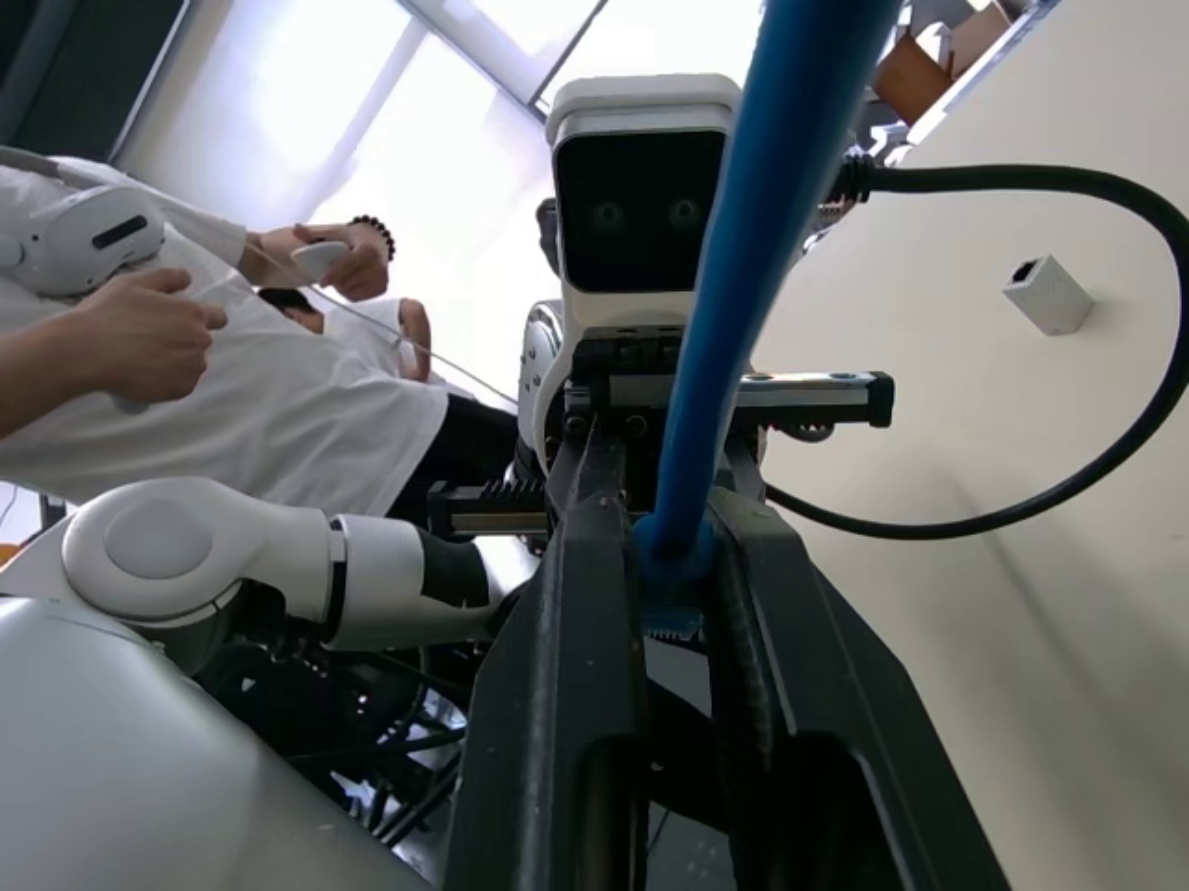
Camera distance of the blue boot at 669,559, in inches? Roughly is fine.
Maybe 3 inches.
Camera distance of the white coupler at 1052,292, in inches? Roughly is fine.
Maybe 13 inches.
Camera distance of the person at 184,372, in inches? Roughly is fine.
Maybe 27 inches.
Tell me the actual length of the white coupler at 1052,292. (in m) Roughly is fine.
Estimated 0.04 metres.
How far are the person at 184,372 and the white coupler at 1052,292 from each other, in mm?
My estimate is 695 millimetres.
